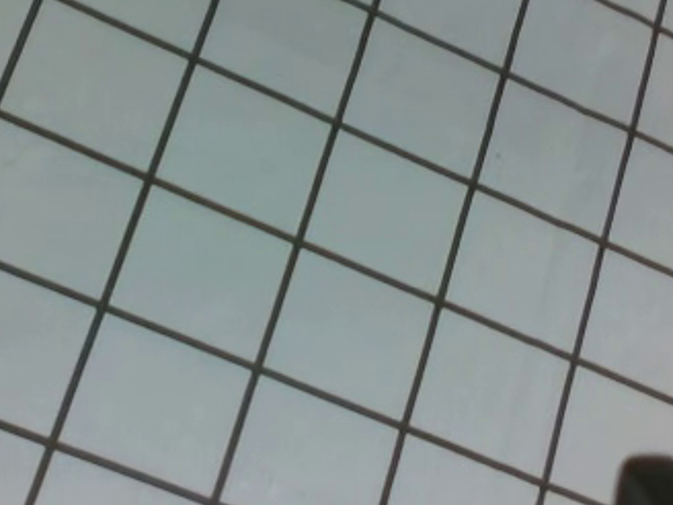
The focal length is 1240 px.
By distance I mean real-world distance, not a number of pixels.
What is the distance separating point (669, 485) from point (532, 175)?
0.299 meters

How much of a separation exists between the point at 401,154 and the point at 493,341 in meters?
0.064

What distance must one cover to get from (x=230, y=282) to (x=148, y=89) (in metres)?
0.061

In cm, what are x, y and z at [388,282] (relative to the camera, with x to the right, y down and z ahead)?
(1.6, 0.9, 37.8)

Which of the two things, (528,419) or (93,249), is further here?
(528,419)

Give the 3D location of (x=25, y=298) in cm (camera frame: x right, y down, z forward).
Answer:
(-8.4, 1.3, 33.2)

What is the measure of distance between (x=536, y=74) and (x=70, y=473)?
0.197 m

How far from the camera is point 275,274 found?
1.192 ft

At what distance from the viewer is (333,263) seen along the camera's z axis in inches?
14.62

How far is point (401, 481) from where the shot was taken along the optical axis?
1.211 feet

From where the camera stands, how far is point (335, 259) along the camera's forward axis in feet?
1.221

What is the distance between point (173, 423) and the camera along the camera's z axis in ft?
1.127

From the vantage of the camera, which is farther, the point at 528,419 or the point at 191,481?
the point at 528,419

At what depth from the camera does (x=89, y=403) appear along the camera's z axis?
0.335 m

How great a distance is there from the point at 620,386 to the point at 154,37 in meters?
0.182

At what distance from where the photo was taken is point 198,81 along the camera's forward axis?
36.3cm

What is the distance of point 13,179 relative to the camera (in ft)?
1.101

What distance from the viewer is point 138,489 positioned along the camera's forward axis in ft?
1.104

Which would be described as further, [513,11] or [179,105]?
[513,11]

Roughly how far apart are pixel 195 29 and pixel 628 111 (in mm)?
151

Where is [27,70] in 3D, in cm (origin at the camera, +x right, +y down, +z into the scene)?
(-8.7, -5.1, 34.2)
